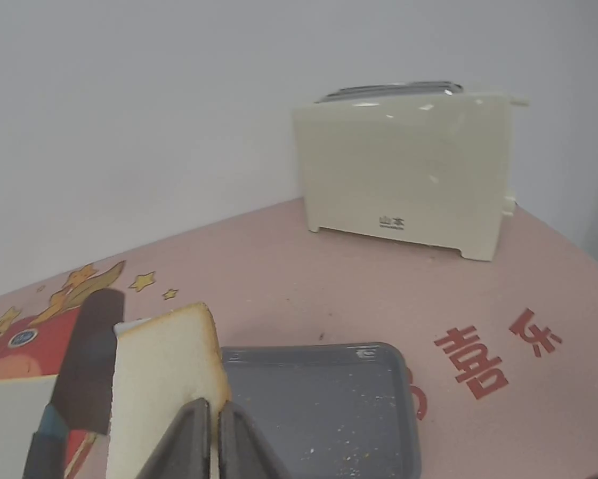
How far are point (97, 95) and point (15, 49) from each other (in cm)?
12.2

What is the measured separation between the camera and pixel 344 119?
0.789 ft

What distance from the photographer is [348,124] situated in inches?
9.53

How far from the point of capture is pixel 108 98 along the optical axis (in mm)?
279

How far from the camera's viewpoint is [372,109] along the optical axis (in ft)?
0.77

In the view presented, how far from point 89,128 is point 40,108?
71mm

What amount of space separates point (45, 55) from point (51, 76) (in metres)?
0.03

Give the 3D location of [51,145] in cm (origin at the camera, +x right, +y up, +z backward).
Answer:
(-31.2, 13.7, -26.1)

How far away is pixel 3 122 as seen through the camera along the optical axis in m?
0.20

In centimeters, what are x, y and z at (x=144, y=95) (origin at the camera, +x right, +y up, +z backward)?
(-19.0, 19.8, -30.5)

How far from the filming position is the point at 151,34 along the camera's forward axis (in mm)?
269

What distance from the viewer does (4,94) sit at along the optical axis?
19.2 cm

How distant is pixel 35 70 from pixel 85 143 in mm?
117

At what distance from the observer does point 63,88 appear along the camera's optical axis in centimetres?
23.7

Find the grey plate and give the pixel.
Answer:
[336,410]
